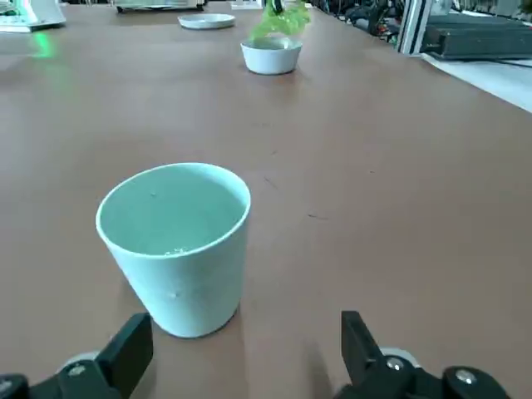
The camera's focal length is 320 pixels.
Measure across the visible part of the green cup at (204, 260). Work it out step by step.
Physical size: about 9.9 cm
Opposite edges: (147, 170), (236, 310)
Size in the image = sqrt((236 - 147)^2 + (310 - 170)^2) = 166 px
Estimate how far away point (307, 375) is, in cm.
17.5
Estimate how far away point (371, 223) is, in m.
0.276
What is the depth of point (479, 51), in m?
0.734
